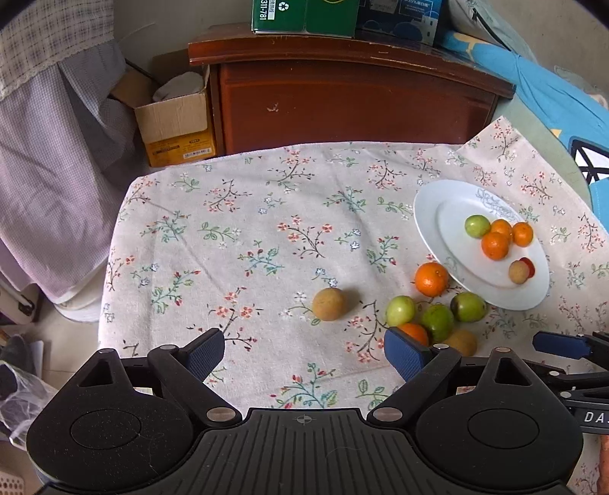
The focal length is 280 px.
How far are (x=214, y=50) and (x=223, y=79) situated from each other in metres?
0.045

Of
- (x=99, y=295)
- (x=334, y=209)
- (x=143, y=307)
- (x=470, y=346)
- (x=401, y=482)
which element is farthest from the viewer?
(x=99, y=295)

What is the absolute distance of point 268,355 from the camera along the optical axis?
0.680 feet

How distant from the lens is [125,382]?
66 millimetres

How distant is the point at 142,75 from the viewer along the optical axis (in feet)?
1.596

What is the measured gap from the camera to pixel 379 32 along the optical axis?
42.3 cm

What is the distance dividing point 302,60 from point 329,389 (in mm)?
338

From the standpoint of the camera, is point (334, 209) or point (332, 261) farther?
point (334, 209)

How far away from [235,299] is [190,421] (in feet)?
0.599

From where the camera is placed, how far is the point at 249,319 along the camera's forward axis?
22.5cm

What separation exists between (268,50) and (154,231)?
0.232 metres

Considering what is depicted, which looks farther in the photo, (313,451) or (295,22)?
(295,22)

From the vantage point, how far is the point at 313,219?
0.300 meters

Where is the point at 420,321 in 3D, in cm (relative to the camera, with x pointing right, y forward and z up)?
(9.5, 21.8, -4.8)

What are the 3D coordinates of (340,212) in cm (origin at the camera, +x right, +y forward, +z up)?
(3.8, 30.5, 5.5)

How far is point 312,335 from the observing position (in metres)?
0.221

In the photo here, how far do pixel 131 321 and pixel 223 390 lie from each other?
10.1cm

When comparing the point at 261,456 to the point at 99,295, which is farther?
the point at 99,295

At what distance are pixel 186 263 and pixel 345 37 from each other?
0.301m

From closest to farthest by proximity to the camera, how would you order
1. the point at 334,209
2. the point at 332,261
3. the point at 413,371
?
the point at 413,371
the point at 332,261
the point at 334,209

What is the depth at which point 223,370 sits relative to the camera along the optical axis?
0.643 feet

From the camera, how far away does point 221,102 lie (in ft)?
0.987

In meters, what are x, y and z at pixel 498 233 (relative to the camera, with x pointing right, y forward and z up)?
(0.217, 0.265, 0.033)
